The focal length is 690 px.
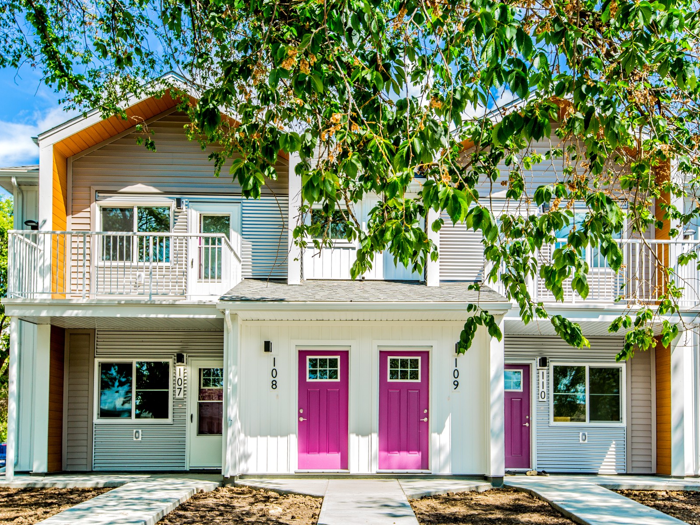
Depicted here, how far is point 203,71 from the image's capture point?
8736mm

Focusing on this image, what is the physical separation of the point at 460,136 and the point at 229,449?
576 cm

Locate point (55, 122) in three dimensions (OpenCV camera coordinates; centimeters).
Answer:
(-470, -223, 1115)

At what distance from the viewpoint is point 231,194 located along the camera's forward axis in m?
12.1

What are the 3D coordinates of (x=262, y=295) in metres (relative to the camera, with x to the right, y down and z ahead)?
(-1.29, 0.49, 10.27)

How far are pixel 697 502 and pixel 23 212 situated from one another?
11.5 meters

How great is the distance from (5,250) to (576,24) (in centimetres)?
2219

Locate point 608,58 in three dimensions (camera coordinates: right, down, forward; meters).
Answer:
(2.36, -1.86, 6.31)

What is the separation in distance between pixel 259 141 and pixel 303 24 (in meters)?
1.08

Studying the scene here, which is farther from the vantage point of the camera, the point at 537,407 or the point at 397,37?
the point at 537,407

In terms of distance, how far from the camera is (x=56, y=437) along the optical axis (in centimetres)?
1168

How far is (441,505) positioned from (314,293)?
3.59 metres

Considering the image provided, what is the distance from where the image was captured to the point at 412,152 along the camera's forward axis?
16.2 ft

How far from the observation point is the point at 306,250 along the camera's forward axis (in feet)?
38.1

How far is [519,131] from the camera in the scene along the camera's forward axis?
4.77 meters

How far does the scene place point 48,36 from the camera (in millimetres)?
8872

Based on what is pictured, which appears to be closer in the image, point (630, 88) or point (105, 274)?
point (630, 88)

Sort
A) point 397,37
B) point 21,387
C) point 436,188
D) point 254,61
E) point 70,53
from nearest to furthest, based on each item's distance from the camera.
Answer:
point 436,188, point 254,61, point 397,37, point 70,53, point 21,387

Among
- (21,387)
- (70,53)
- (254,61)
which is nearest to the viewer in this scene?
(254,61)

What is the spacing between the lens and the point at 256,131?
593 cm

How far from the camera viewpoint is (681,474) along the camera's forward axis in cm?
1111

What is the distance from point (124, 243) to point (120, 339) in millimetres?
3168

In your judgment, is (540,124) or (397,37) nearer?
(540,124)
